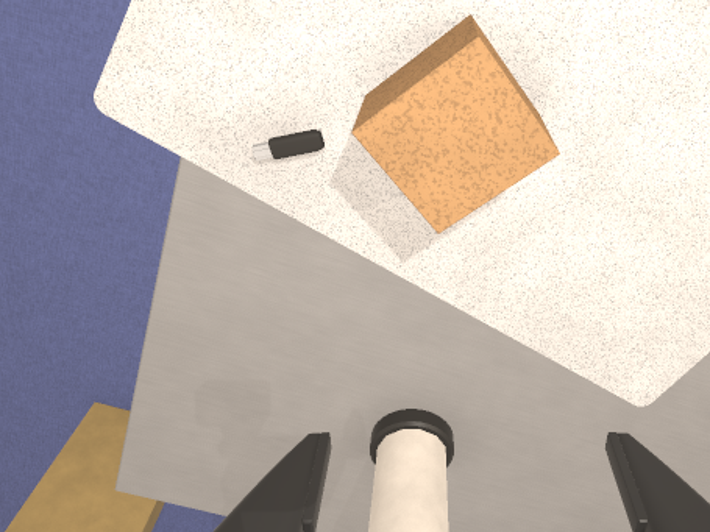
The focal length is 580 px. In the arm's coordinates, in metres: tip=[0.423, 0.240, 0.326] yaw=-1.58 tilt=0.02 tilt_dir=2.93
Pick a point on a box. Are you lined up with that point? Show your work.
Box: pixel (453, 127)
Spot straight below the gripper: (447, 125)
Offset right in the picture ≈ 0.004 m
Offset up in the picture ≈ -0.001 m
Picture right, in the arm's axes = (cos(yaw), sin(yaw)) = (cos(-1.58), sin(-1.58)) = (-0.009, -1.000)
Picture up, in the arm's axes = (-sin(yaw), cos(yaw)) = (1.000, -0.009)
Move = offset right * picture right + offset up * picture up = 0.004 * (-0.009, -1.000) + (-0.001) * (1.000, -0.009) = (-0.001, -0.004) m
Goal = tip + move = (0.423, 0.240) + (-0.001, -0.004) = (0.422, 0.236) m
Distance to move = sqrt((-0.001)^2 + (-0.004)^2) = 0.004 m
Lined up (within 0.02 m)? 0.004 < 0.02, so yes
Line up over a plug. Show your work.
Plug: pixel (289, 145)
Spot straight below the gripper: (447, 125)
Offset right in the picture ≈ -0.125 m
Offset up in the picture ≈ -0.044 m
Picture right, in the arm's axes = (cos(yaw), sin(yaw)) = (cos(-1.58), sin(-1.58)) = (-0.009, -1.000)
Picture up, in the arm's axes = (-sin(yaw), cos(yaw)) = (1.000, -0.009)
Move = offset right * picture right + offset up * picture up = -0.125 * (-0.009, -1.000) + (-0.044) * (1.000, -0.009) = (-0.043, 0.125) m
Goal = tip + move = (0.423, 0.240) + (-0.043, 0.125) = (0.380, 0.365) m
Distance to move = sqrt((-0.043)^2 + 0.125^2) = 0.132 m
Lined up before moving (within 0.02 m)? 0.132 >= 0.02, so no
